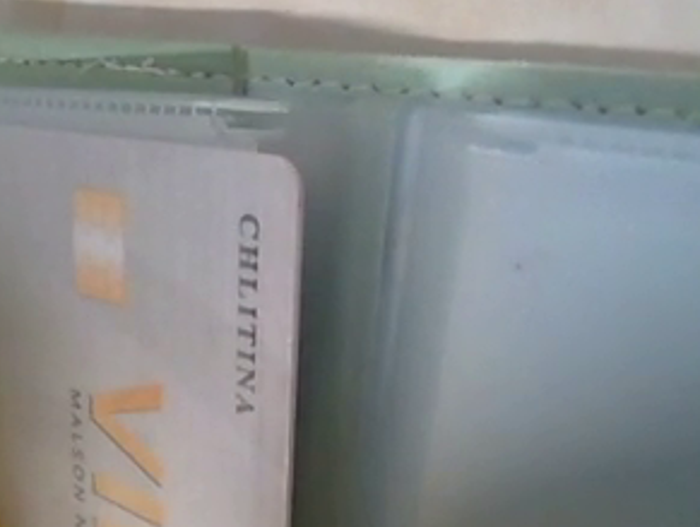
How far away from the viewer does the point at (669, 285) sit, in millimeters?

70 millimeters

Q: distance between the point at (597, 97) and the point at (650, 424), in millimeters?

27 millimeters

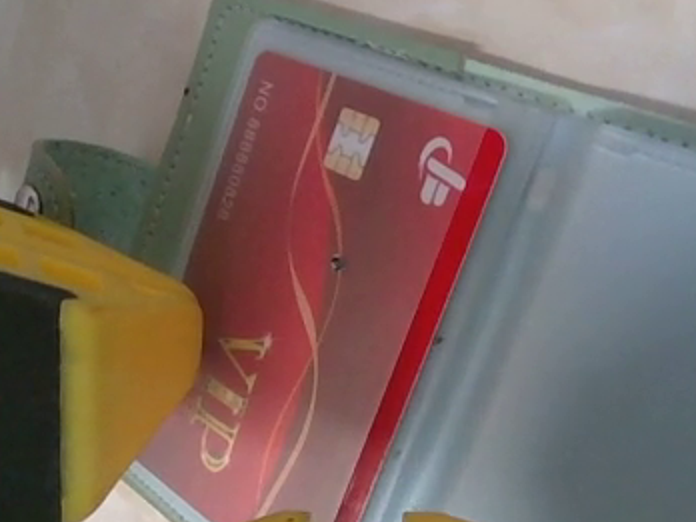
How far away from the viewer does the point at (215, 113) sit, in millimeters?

155 millimeters

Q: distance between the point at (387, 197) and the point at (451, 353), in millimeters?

27 millimeters

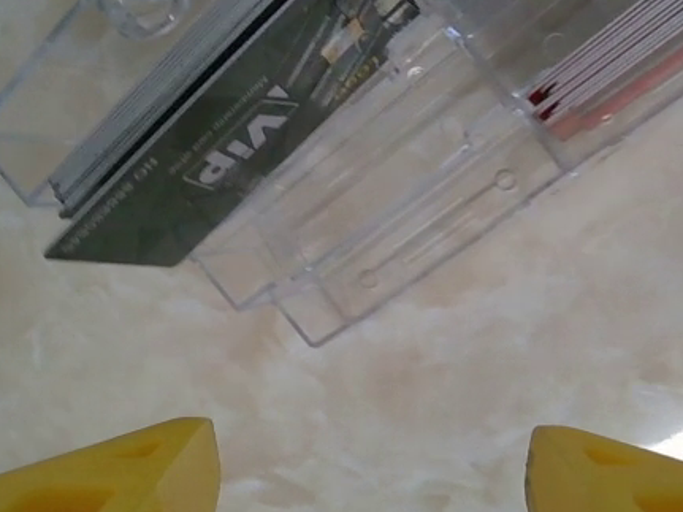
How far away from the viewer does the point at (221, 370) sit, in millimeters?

262 millimeters

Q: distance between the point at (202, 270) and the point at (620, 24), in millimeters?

177 millimeters

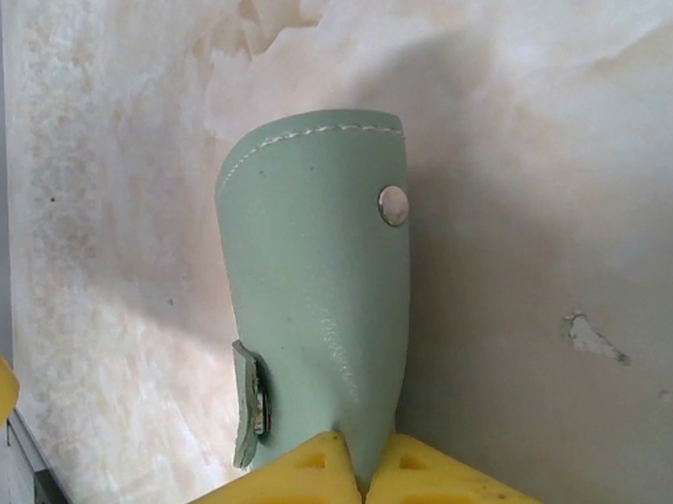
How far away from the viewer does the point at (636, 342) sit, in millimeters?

78 millimeters

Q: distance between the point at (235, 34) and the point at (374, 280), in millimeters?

128 millimeters

